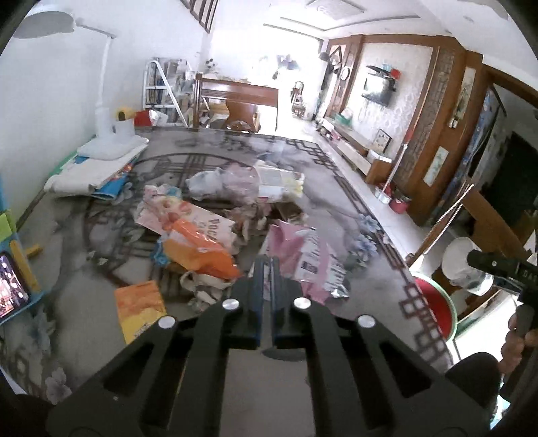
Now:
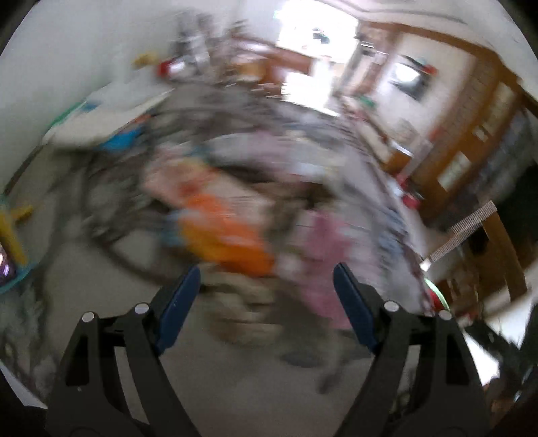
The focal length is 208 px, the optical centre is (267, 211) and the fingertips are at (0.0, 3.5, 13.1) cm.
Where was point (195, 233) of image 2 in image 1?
[175, 250]
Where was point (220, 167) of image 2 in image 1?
[199, 201]
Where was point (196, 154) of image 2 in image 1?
[174, 191]
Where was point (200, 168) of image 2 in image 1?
[178, 202]
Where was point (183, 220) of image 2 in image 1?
[164, 242]
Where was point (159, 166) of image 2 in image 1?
[145, 205]
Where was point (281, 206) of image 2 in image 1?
[252, 226]
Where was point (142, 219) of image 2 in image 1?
[137, 249]
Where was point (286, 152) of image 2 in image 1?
[252, 179]
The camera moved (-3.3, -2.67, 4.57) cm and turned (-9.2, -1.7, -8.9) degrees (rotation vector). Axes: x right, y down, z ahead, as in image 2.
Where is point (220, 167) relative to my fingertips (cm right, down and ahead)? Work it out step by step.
Match in image 1: (199, 201)
Lens distortion: too large to triangulate
Depth ≈ 29.2 cm
Right of the camera ≈ -6.8 cm
Down from the camera ≈ -6.3 cm
Offset = (right, down, depth) - fingertips = (-6.8, -6.3, 29.2) - (0.0, 3.5, 13.1) = (-6.8, -9.8, 16.1) cm
Between the fingers? no
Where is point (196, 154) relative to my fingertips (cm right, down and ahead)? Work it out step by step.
Match in image 1: (174, 191)
Lens distortion: too large to triangulate
Depth ≈ 30.7 cm
Right of the camera ≈ -11.3 cm
Down from the camera ≈ -9.0 cm
Offset = (right, down, depth) - fingertips = (-11.3, -9.0, 30.7) - (0.0, 3.5, 13.1) = (-11.3, -12.5, 17.6) cm
Between the fingers? no
